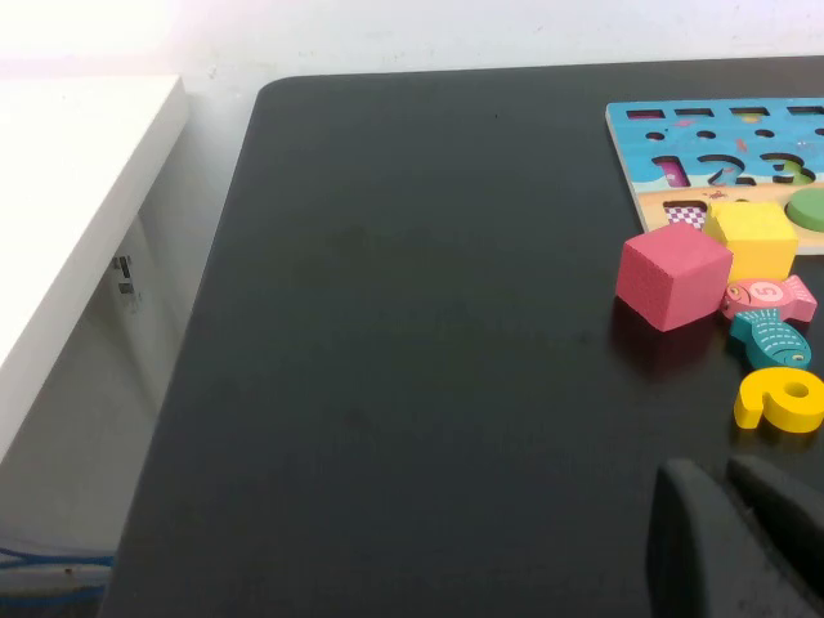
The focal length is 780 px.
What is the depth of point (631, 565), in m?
0.290
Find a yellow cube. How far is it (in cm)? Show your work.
Position in the image: (756, 231)
Opposite edges: (721, 242), (797, 242)
Size in pixels = 797 − 721 = 76 px
Actual size ≈ 3.7 cm
Distance = focal length × actual size ÷ size in pixels = 780 × 3.7 ÷ 76 = 38.0 cm
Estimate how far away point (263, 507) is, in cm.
31.2
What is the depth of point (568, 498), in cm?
31.4
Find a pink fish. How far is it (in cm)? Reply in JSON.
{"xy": [748, 295], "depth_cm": 39.8}
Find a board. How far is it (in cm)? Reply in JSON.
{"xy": [688, 153], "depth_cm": 53.0}
